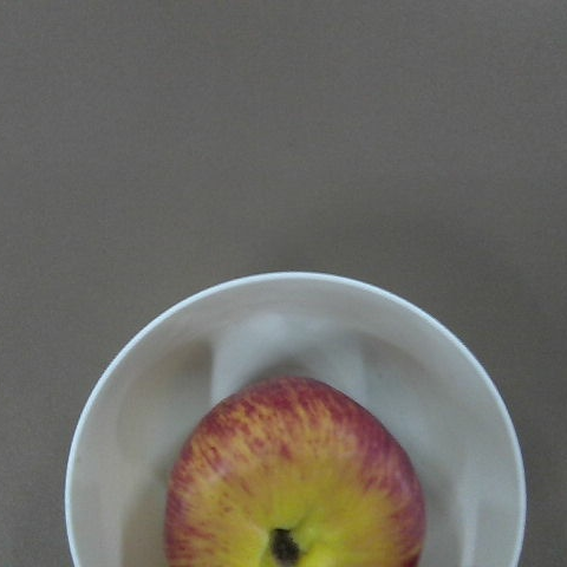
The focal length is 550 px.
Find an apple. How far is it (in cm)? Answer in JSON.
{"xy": [289, 477], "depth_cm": 13.3}
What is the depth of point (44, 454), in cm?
19.6
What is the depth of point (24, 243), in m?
0.198
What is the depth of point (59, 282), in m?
0.198
